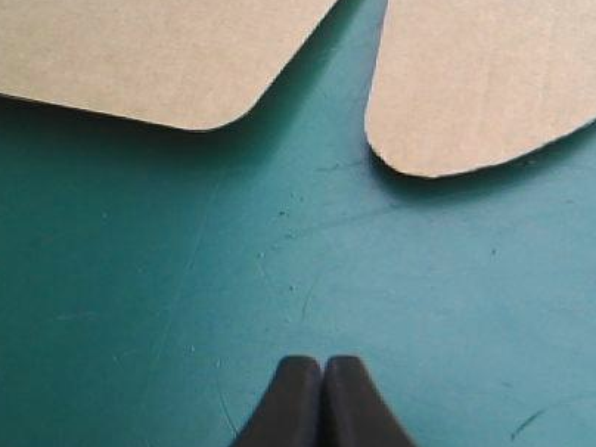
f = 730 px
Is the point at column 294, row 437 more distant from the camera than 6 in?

No

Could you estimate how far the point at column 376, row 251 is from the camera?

About 20.4 cm.

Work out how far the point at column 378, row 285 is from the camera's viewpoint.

About 20.0 cm from the camera.

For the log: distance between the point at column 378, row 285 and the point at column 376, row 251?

That's roughly 1.0 cm.

